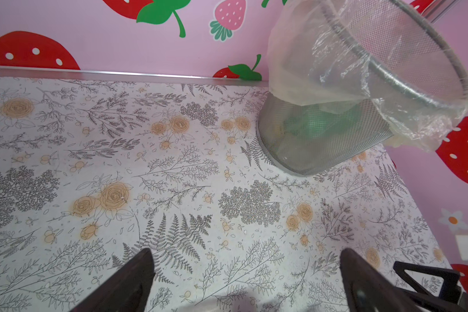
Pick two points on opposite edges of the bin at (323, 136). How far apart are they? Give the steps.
True size ~ 25.9 cm
Edge pixels: (269, 37), (438, 146)
Size in the image = sqrt((438 - 269)**2 + (146 - 37)**2) = 201 px
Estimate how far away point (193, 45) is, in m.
0.430
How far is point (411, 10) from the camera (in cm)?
30.6
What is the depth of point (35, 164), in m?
0.302
